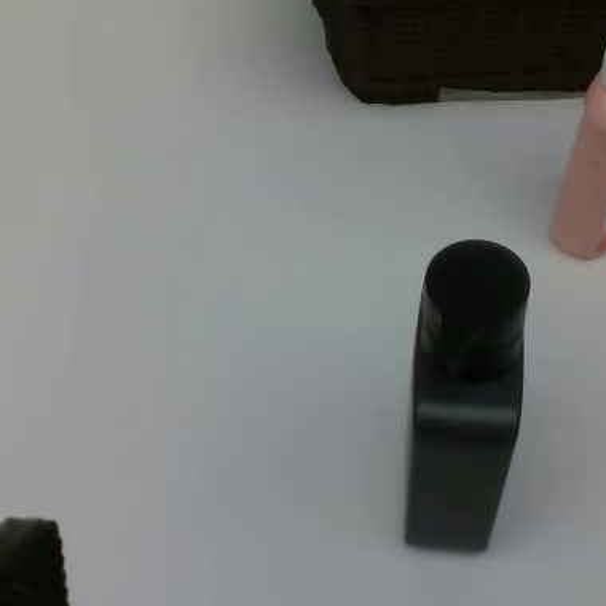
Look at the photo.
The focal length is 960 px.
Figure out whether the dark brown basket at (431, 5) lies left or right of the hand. right
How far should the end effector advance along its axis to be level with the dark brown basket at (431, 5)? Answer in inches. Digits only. 15.2
